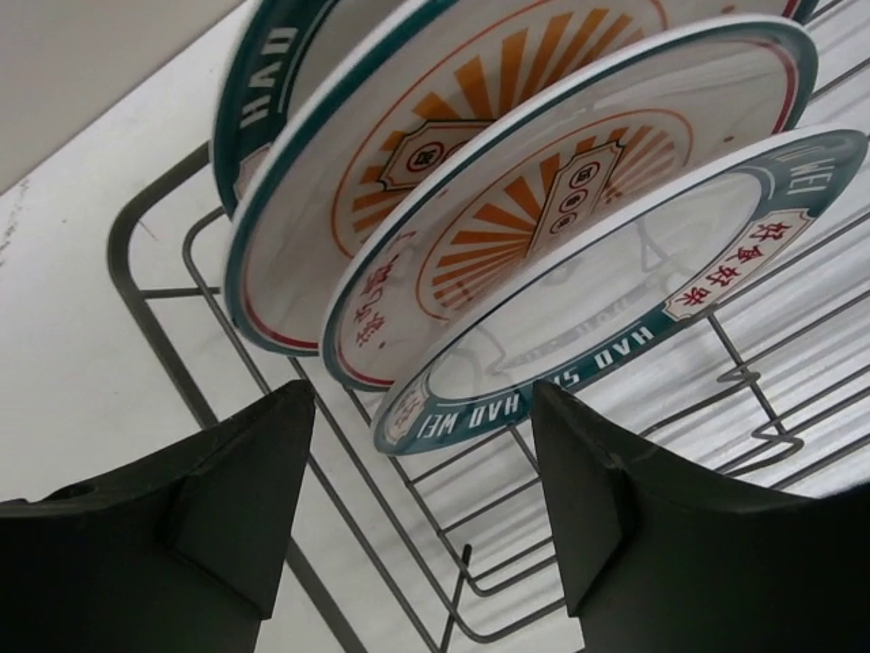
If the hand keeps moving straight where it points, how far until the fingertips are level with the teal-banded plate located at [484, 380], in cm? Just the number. 4.8
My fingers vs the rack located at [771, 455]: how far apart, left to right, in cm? right: 18.0
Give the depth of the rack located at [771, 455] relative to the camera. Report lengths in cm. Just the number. 27.5
